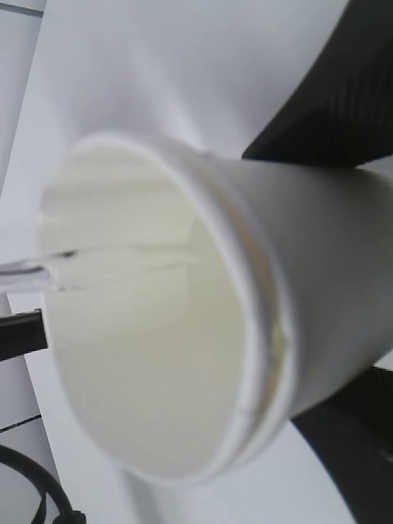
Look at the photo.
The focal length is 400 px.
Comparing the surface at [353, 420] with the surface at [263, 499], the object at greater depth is the surface at [263, 499].
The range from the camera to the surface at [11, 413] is 0.638m.
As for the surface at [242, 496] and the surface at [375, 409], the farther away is the surface at [242, 496].
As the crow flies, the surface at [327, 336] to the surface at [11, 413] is 0.678m.
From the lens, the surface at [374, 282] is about 0.081m away.
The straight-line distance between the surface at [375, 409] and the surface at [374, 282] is 0.024m.
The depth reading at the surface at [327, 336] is 0.072m.
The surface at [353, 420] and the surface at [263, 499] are 0.211m apart.
